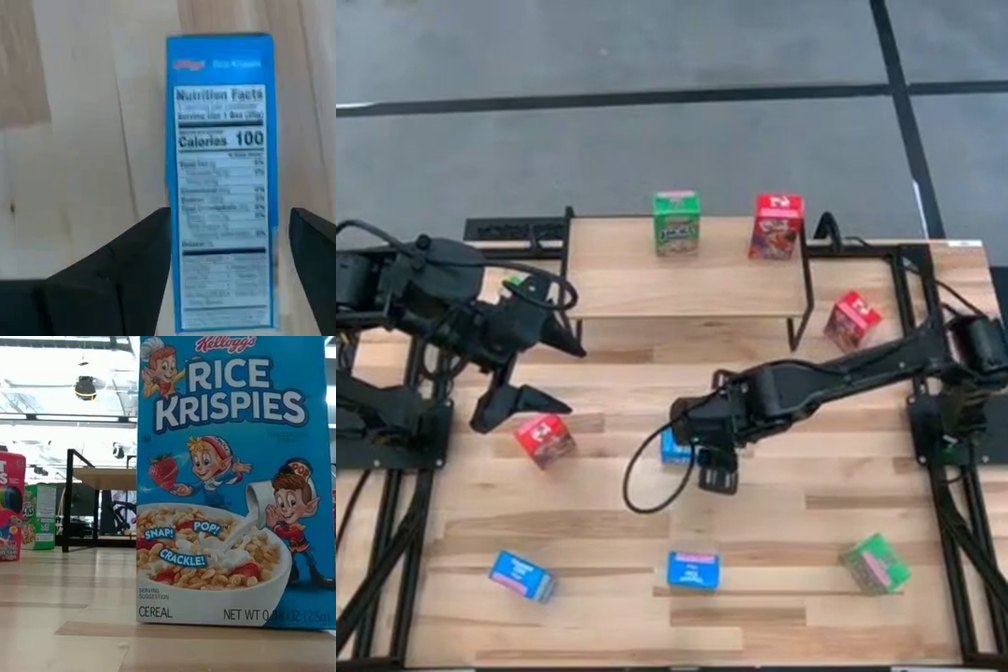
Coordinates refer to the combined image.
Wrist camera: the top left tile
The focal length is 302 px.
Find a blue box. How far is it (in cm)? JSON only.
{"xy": [219, 177], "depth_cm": 12.4}
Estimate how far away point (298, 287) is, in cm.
19.5
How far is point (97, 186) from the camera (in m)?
0.191
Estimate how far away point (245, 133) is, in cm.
12.4
